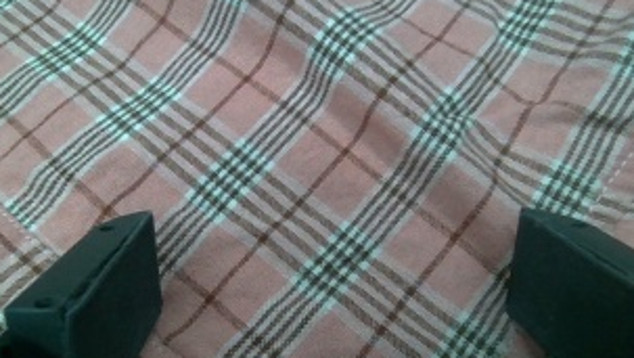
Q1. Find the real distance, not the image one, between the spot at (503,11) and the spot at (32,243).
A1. 17 centimeters

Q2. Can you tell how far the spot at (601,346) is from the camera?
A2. 7 centimeters

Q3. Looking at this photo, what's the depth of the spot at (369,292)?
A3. 11 centimeters

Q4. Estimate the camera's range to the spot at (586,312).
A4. 8 centimeters

